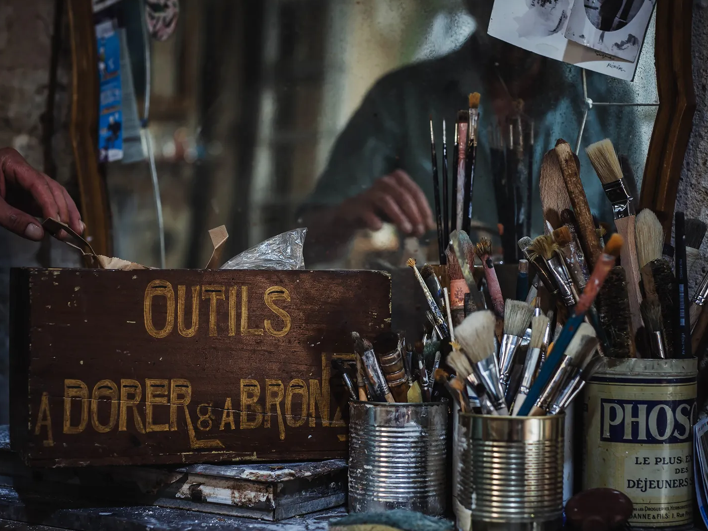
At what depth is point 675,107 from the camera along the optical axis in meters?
1.05

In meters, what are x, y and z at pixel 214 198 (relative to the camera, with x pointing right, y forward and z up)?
(-0.23, 1.40, 0.11)

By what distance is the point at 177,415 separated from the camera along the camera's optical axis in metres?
0.93

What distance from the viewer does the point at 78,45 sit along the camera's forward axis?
1491 mm

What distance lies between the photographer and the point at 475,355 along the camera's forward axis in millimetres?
816

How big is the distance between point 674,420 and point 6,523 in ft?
2.41

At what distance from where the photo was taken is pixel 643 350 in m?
0.92

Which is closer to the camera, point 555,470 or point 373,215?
point 555,470

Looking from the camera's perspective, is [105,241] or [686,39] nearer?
[686,39]

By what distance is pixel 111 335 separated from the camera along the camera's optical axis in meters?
0.91

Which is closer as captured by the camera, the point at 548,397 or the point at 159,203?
the point at 548,397

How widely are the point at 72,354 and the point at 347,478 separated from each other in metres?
0.33

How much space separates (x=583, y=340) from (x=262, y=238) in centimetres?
66

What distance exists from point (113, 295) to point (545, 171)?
0.52 meters

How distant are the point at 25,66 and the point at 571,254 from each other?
115cm

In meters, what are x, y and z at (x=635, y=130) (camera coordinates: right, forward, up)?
(0.35, 1.08, 0.17)

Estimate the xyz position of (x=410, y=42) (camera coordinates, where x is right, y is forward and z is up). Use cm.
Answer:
(8, 123, 32)

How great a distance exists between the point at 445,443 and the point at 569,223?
11.2 inches

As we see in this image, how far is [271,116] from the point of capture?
135 centimetres

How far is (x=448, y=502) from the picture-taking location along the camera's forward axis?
0.94m

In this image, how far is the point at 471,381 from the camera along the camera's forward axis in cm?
84

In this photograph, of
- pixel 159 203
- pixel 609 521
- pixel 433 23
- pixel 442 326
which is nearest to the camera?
pixel 609 521

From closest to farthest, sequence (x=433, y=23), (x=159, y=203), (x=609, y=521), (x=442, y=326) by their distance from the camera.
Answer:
(x=609, y=521)
(x=442, y=326)
(x=433, y=23)
(x=159, y=203)
